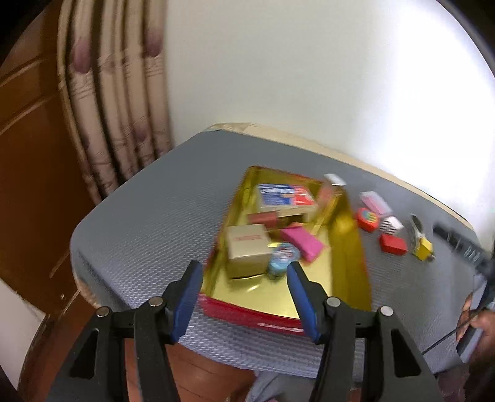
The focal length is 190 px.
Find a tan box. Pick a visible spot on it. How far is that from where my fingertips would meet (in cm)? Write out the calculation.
Where the fingertips would meet: pixel (244, 261), depth: about 13.1 cm
Tan box: pixel (250, 253), depth: about 19.2 cm
Forward = object depth - fingertip depth = 19.2 - 13.1 = 6.1 cm
Right of the fingertips: about 0.6 cm
Down from the fingertips: about 0.7 cm
Distance = sqrt(forward^2 + right^2 + down^2) = sqrt(6.1^2 + 0.6^2 + 0.7^2) = 6.2 cm
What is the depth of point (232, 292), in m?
0.21
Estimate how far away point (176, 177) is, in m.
0.37
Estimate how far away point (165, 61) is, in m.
0.51
